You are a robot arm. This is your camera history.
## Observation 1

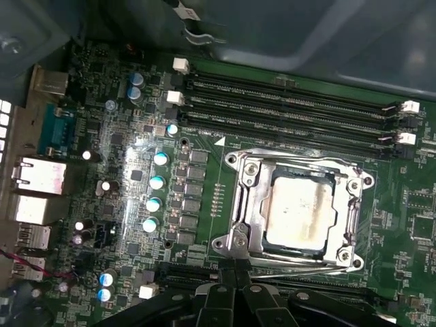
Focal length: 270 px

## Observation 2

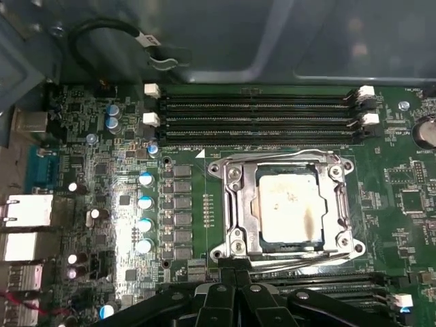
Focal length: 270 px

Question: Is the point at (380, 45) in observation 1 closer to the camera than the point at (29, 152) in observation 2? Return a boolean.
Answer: true

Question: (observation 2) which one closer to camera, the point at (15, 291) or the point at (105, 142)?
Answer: the point at (15, 291)

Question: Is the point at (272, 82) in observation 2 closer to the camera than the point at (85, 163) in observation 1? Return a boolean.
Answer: false

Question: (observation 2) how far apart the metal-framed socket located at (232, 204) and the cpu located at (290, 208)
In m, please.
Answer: approx. 0.037 m

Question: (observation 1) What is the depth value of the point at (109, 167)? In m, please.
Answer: approx. 0.173 m

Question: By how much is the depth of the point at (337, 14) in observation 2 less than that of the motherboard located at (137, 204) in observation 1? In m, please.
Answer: 0.035 m

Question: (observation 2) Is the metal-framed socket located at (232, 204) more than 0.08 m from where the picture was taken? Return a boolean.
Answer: true

